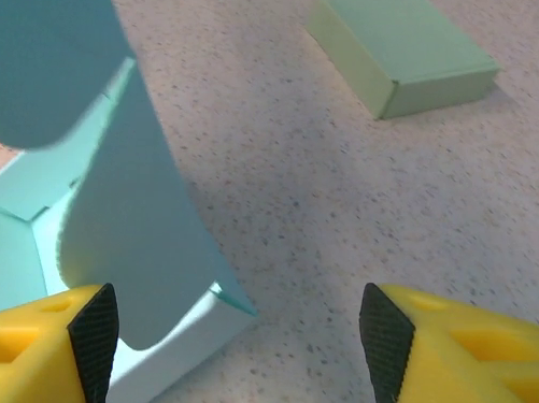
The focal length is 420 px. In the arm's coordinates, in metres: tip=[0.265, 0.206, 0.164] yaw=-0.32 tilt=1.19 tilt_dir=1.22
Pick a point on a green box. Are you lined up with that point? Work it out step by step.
Green box: pixel (403, 48)
Where the gripper would land if lowered vertically: below the image
Error right in the image ≈ 0.155 m
Error up in the image ≈ 0.273 m
Image right, in the arm's axes = (cos(yaw), sin(yaw)) = (cos(-0.32), sin(-0.32)) = (0.949, -0.315)
Image up, in the arm's axes = (-sin(yaw), cos(yaw)) = (0.315, 0.949)
Move = error right × image right + error up × image up = 0.155 × (0.949, -0.315) + 0.273 × (0.315, 0.949) = (0.233, 0.210) m
Goal = tip + move = (0.265, 0.206) + (0.233, 0.210) = (0.498, 0.416) m
Length of the move = √(0.233² + 0.210²) = 0.314 m
Lined up (within 0.02 m)? 0.314 ≥ 0.02, so no
